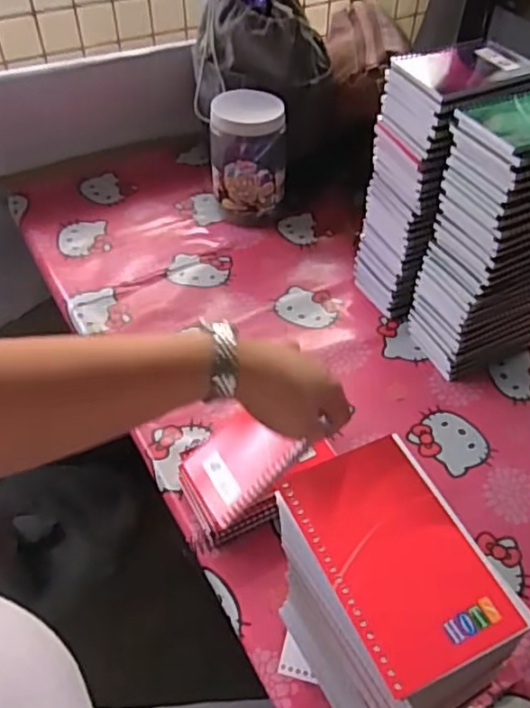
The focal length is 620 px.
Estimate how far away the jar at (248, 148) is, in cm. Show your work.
Edge pixels: (247, 89), (249, 223)
True span ~ 18.9 cm
Span in pixels = sqrt((249 - 247)**2 + (223 - 89)**2) = 134 px
Distance = focal length * true span / span in pixels = 620 * 18.9 / 134 = 87.4 cm
